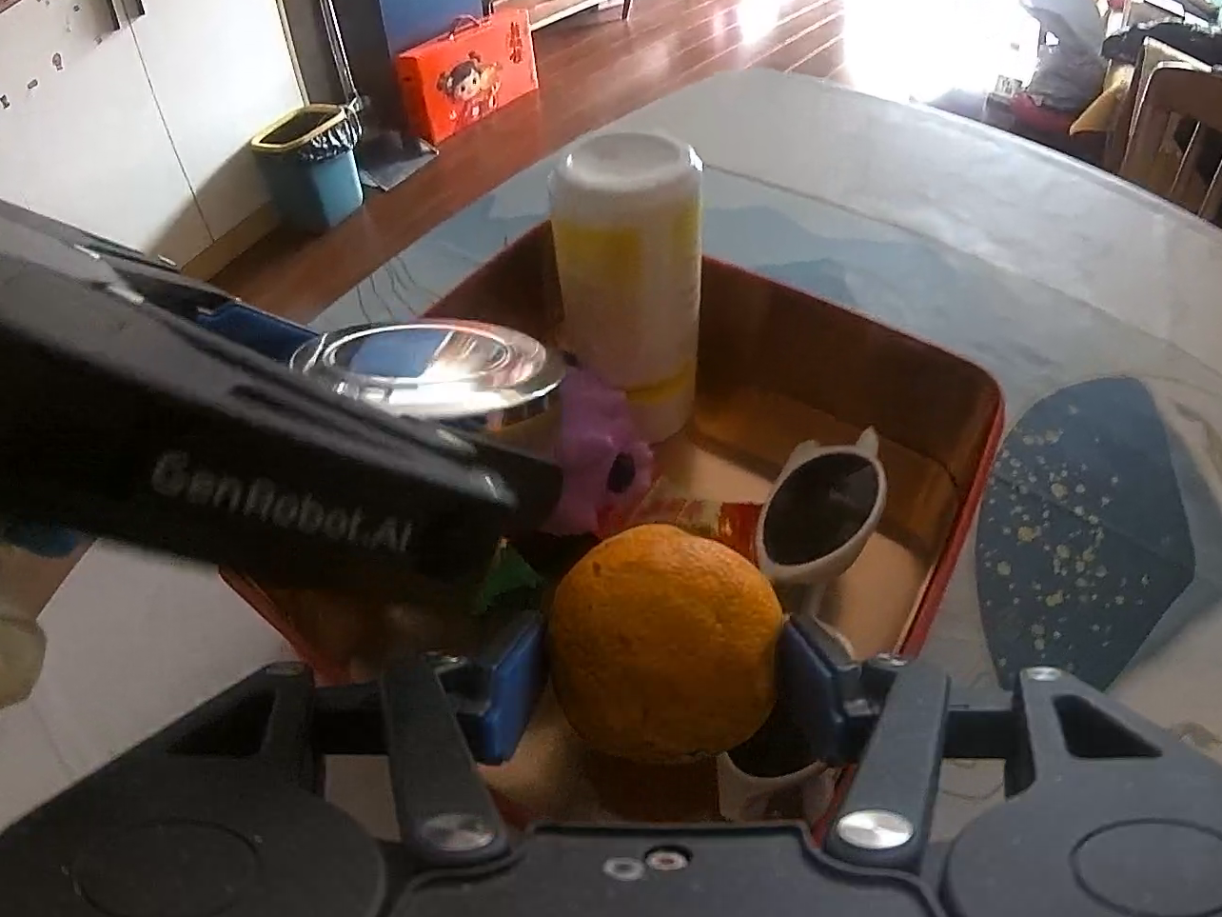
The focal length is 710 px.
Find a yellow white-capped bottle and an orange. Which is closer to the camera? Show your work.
Yellow white-capped bottle: pixel (622, 192), depth ≈ 18.2 cm
Orange: pixel (664, 627), depth ≈ 11.9 cm
Depths: 11.9 < 18.2
Closer to the camera: orange
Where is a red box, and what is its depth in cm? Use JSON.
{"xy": [458, 76], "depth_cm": 188.0}
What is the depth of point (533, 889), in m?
0.050
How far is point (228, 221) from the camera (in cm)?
158.5
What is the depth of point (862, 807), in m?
0.062
